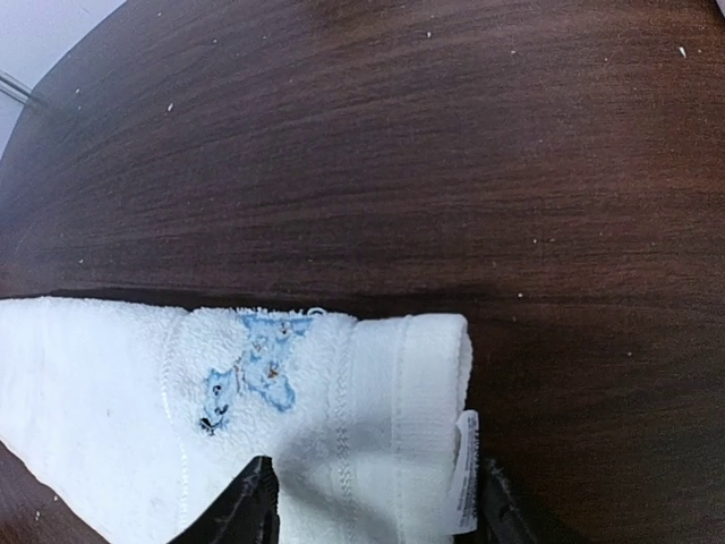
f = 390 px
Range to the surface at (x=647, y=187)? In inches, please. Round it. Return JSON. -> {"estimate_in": 4}
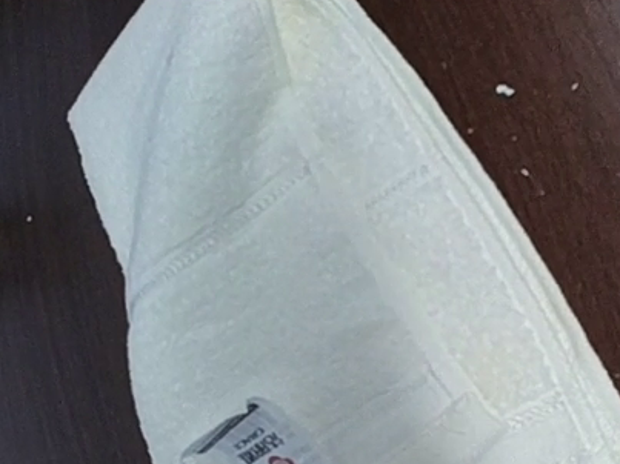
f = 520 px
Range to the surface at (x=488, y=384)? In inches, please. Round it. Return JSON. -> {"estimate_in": 5}
